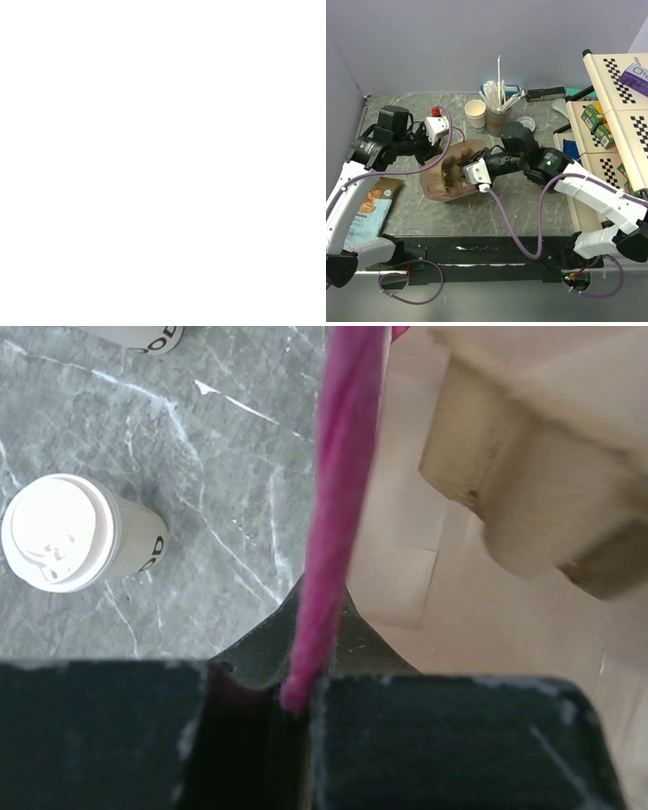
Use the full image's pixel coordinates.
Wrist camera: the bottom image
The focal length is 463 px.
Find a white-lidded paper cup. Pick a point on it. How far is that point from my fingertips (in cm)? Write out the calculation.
Where the fingertips would meet: pixel (324, 585), depth ≈ 14.9 cm
White-lidded paper cup: pixel (62, 532), depth ≈ 33.3 cm
Ahead = object depth - fingertip depth = 33.3 - 14.9 = 18.4 cm
Right of the fingertips ≈ -19.9 cm
Down from the fingertips ≈ -1.7 cm
Distance = √(ahead² + right² + down²) = √(18.4² + (-19.9)² + (-1.7)²) = 27.2 cm
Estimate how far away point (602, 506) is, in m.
0.10
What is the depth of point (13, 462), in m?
0.48
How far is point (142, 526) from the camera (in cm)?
38.7
